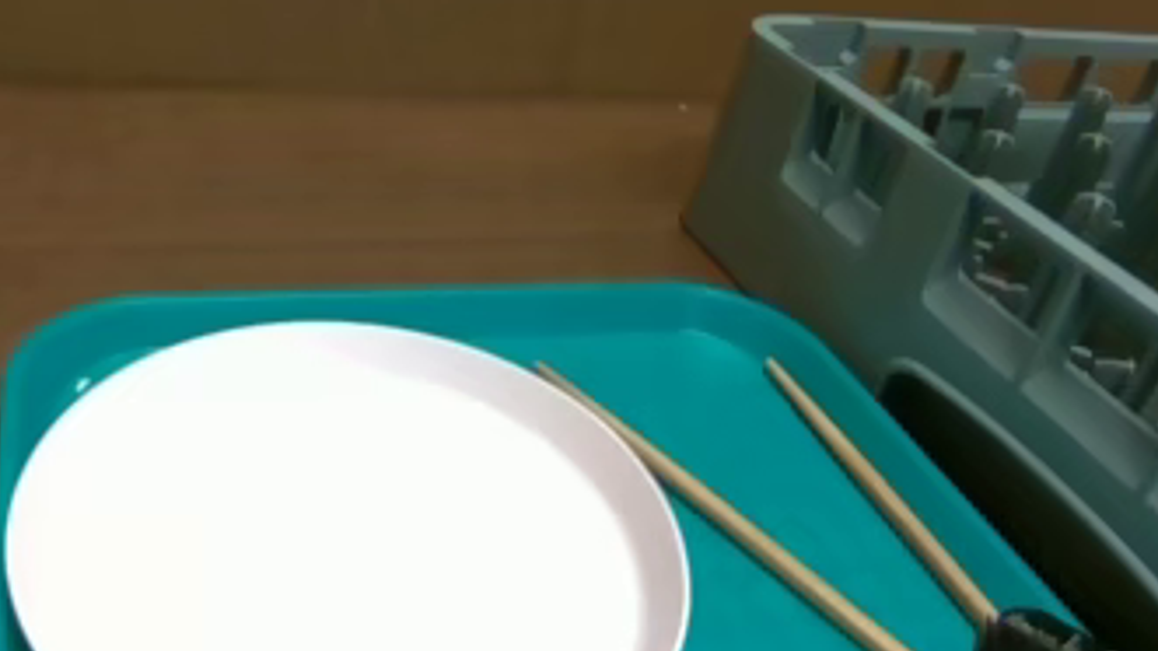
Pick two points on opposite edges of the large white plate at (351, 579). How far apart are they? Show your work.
Actual size ≈ 18.3 cm
Opposite edges: (8, 577), (687, 577)
Size in pixels = 687 - 8 = 679 px
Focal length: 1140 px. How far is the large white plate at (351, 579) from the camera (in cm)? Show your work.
Depth = focal length × actual size / size in pixels = 1140 × 18.3 / 679 = 30.7 cm
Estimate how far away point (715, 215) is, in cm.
53.6
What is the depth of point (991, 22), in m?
0.736
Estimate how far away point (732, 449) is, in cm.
40.4
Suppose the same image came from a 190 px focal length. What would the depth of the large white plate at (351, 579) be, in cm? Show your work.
Depth = focal length × actual size / size in pixels = 190 × 18.3 / 679 = 5.1 cm
